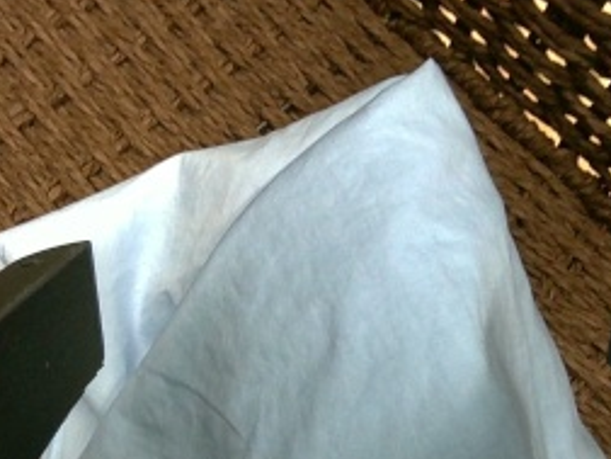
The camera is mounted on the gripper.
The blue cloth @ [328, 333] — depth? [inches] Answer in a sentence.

The range from the camera to the blue cloth @ [328, 333] is 4.2 in.

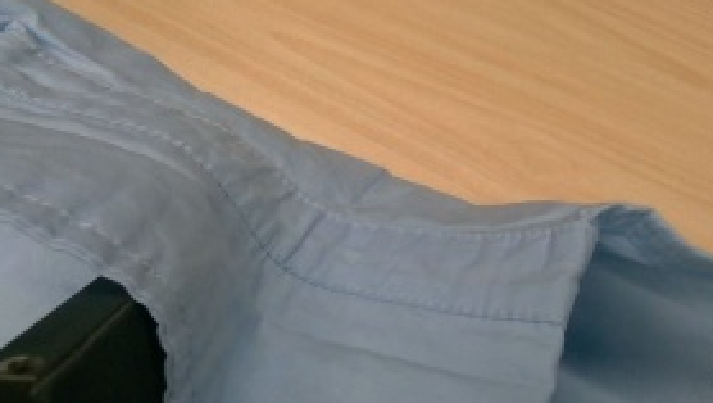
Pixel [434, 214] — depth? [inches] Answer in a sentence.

The range from the camera to pixel [434, 214] is 6.3 in.

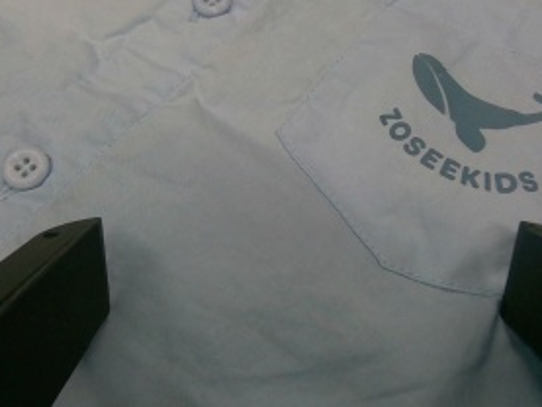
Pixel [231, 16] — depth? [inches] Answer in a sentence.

The range from the camera to pixel [231, 16] is 10.1 in.

